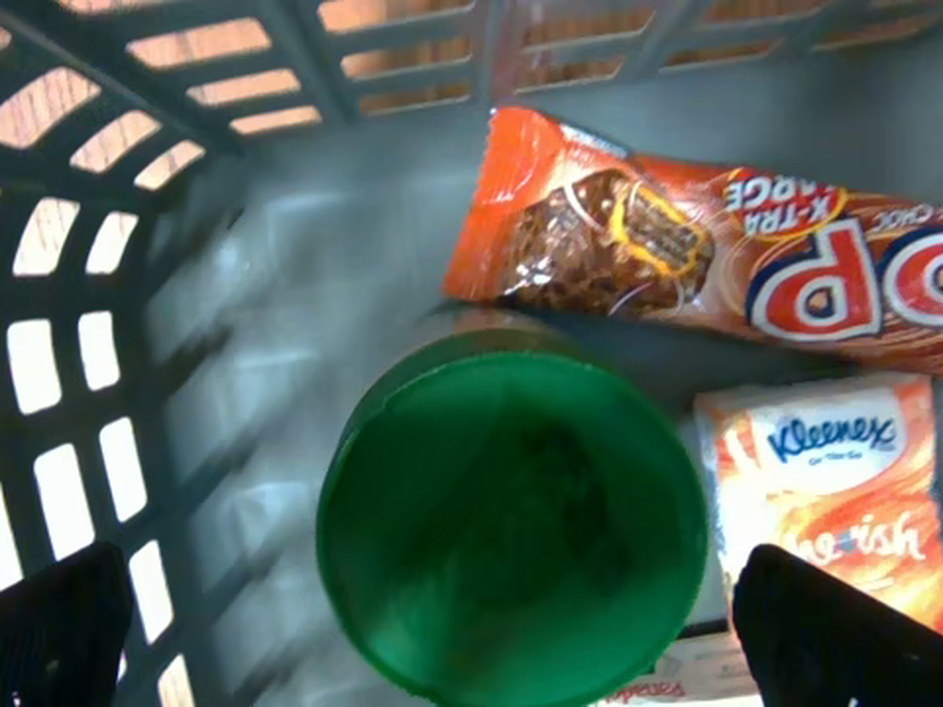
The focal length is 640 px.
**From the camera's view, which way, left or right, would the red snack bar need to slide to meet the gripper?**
left

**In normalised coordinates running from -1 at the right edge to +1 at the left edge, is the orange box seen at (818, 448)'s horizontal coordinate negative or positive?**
negative

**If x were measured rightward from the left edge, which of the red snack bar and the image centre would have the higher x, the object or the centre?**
the object

